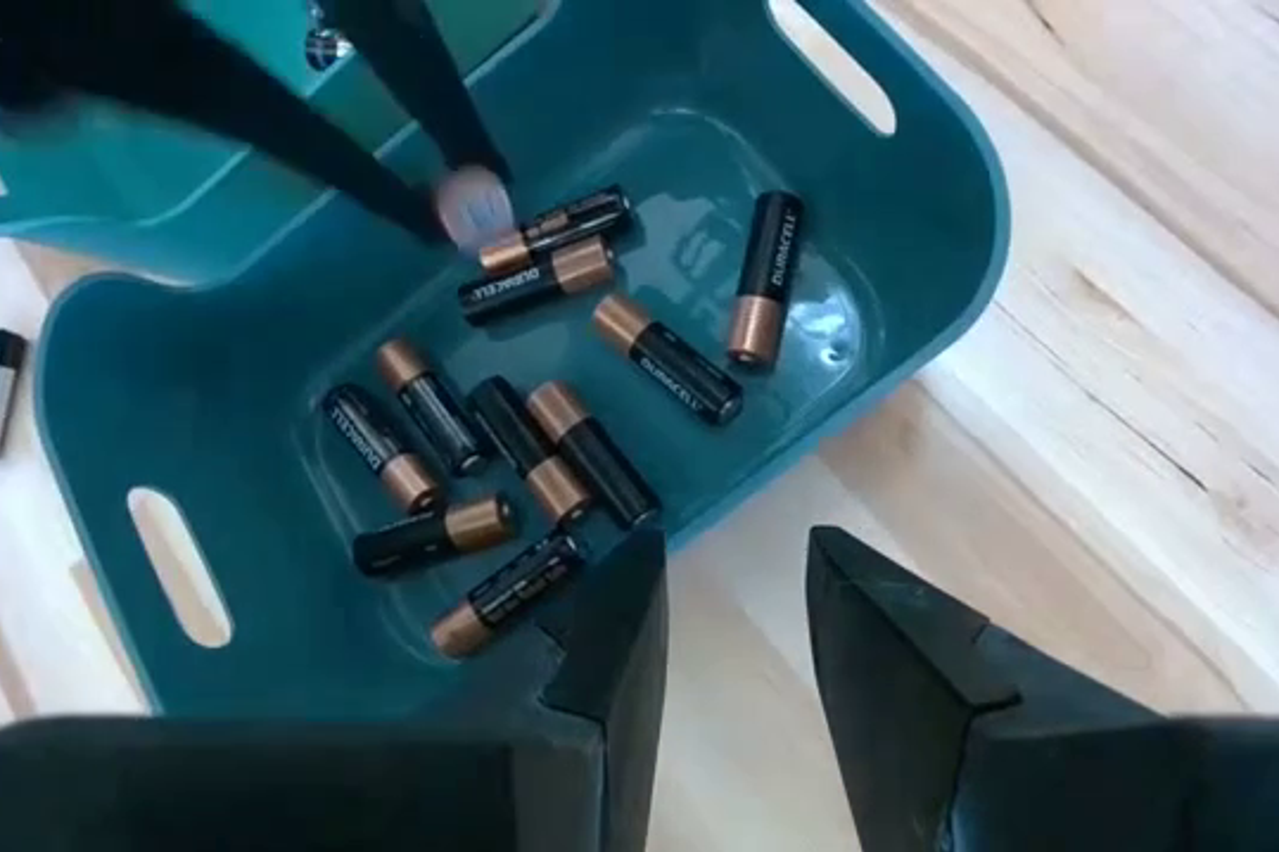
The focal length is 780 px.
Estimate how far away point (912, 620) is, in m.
0.075
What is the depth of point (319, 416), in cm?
25.3
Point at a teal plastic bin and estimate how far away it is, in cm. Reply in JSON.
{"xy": [660, 96], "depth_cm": 24.2}
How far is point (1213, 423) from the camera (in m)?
0.197
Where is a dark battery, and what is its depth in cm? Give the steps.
Pixel: (698, 383)
Edges: (599, 304), (736, 414)
Apparent size = sqrt((736 - 599)**2 + (414 - 304)**2) = 176 px
Physical size ~ 5.1 cm
Depth = focal length * physical size / apparent size = 780 * 5.1 / 176 = 22.6 cm
